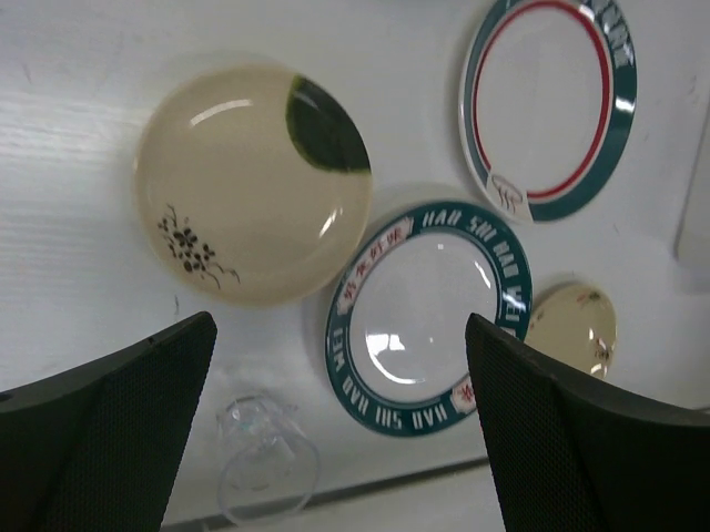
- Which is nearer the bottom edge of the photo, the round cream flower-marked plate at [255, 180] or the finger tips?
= the finger tips
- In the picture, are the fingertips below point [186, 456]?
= no
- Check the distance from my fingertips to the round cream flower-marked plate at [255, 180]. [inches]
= 6.4
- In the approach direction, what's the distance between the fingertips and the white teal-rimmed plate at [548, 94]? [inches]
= 10.6
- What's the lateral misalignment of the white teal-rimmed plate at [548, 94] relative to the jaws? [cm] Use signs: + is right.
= 16.8
